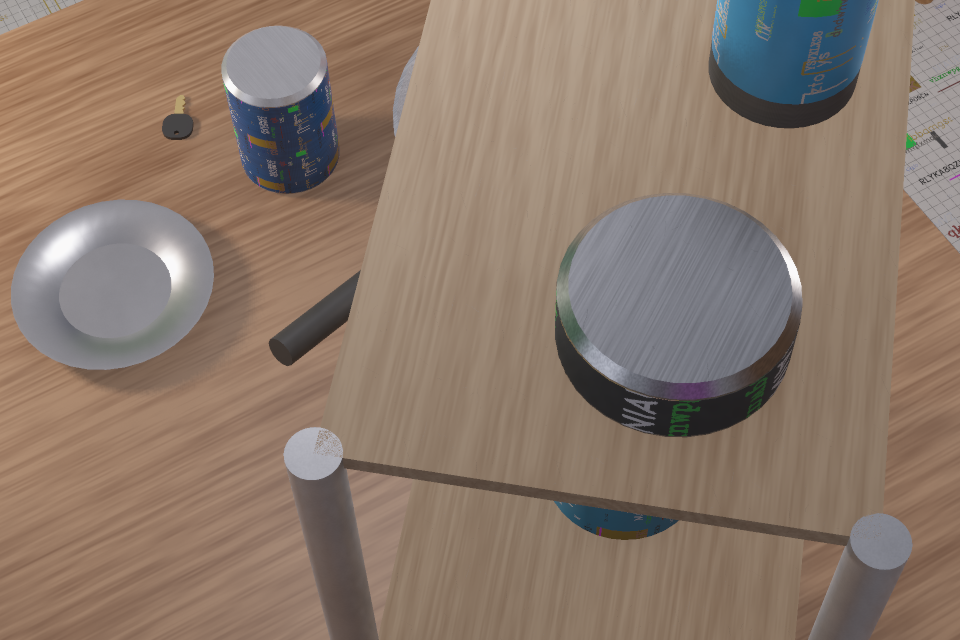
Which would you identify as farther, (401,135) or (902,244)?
(902,244)

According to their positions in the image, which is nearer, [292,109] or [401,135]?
[401,135]

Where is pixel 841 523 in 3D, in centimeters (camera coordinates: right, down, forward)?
(12.2, 6.9, 57.6)

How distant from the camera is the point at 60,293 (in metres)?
1.217

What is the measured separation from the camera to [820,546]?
1108mm

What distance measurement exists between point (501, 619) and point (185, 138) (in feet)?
1.967

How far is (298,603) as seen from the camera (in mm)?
1094

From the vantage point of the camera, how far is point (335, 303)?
1134 millimetres

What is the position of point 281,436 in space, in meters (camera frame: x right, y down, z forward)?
(-0.135, 0.079, 1.158)

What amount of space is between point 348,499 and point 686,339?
138 millimetres

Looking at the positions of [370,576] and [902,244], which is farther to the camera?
[902,244]

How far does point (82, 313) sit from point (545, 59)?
615 mm

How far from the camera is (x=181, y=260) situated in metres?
1.223

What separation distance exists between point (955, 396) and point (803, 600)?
7.46 inches

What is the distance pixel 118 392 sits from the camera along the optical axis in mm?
1178

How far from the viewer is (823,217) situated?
0.642 meters

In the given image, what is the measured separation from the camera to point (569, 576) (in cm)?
83.0

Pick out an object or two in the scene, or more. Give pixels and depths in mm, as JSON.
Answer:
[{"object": "key", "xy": [178, 122], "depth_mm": 1298}, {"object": "plate", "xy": [112, 284], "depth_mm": 1220}]
